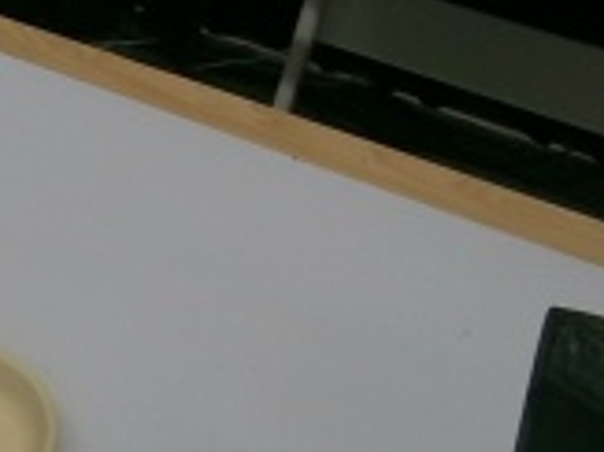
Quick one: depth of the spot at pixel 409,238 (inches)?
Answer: It's about 16.2in away.
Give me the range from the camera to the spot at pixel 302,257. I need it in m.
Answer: Roughly 0.370m.
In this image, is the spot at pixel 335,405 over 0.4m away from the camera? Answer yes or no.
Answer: no
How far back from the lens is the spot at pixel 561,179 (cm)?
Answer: Looks like 202.6cm.
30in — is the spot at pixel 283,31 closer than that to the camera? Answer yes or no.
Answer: no
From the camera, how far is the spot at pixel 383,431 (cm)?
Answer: The spot at pixel 383,431 sits about 29.1cm away.
